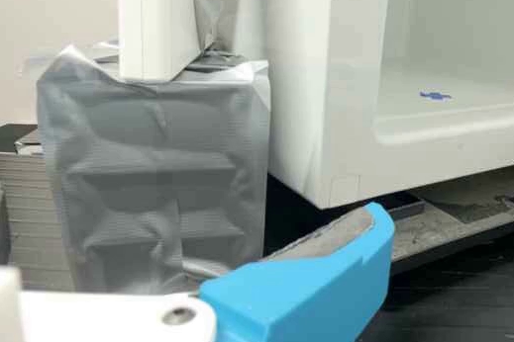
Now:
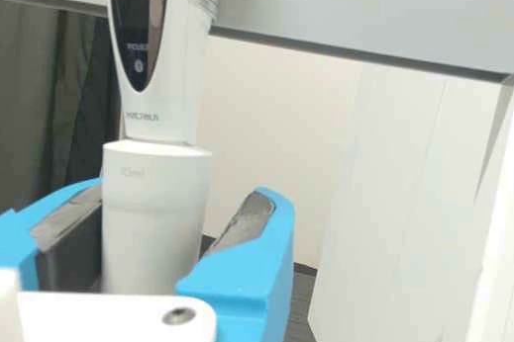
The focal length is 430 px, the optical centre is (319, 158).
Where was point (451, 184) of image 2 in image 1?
out of view
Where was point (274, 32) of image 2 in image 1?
out of view
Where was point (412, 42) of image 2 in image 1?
out of view
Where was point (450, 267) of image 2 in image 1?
out of view
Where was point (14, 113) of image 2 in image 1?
out of view
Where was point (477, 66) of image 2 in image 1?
out of view
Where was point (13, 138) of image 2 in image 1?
out of view
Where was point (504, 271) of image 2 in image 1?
out of view
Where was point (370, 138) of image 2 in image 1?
out of view
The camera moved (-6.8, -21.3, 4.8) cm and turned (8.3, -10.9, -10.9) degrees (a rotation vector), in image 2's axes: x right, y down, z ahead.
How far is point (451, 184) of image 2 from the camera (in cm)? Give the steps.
In image 1: out of view, so can't triangulate
Estimated depth ≈ 26.3 cm
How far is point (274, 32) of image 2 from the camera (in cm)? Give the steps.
In image 1: out of view, so can't triangulate
Estimated depth ≈ 16.9 cm
